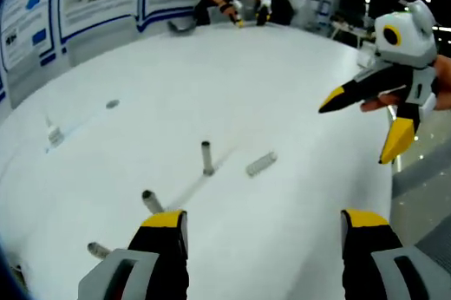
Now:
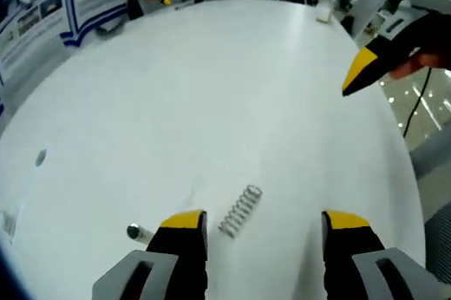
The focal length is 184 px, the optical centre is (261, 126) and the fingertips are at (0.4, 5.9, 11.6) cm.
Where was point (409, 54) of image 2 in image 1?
[378, 95]
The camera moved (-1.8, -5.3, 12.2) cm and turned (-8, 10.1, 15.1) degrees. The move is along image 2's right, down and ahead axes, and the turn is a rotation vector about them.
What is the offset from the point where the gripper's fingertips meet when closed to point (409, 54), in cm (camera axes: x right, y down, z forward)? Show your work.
Same point in image 1: (378, 95)
Lens distortion: too large to triangulate
Depth ≈ 13.0 cm
Right of the camera ≈ 15.0 cm
Down from the camera ≈ -7.3 cm
From the fingertips = (right, down, depth) - fingertips = (15.0, -7.3, 13.0) - (0.4, 5.9, 11.6) = (14.6, -13.2, 1.4) cm
Is that point where the fingertips would close? no
